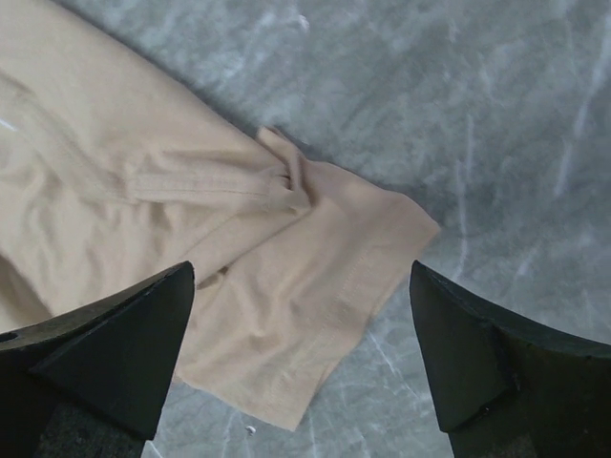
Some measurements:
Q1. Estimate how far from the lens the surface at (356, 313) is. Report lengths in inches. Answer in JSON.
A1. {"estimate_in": 8.5}

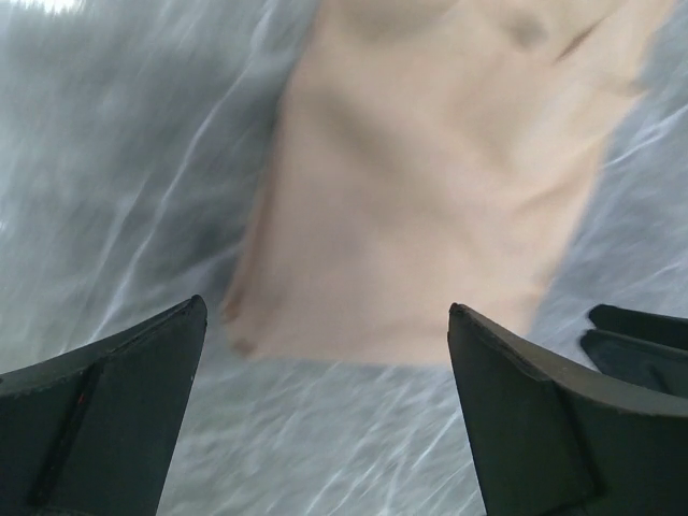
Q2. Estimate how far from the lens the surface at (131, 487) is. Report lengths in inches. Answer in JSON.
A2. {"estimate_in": 3.9}

